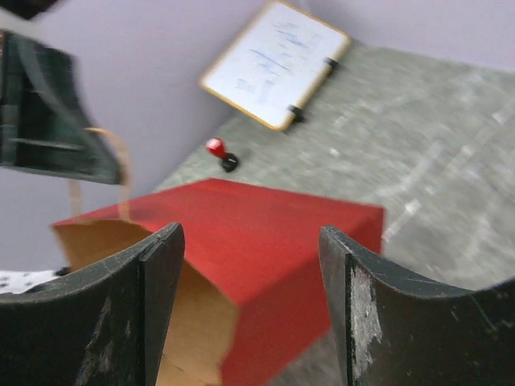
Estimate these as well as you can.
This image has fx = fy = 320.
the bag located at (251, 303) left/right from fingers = left by 0.005 m
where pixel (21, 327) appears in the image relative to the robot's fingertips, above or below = below
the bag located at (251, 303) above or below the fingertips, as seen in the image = below
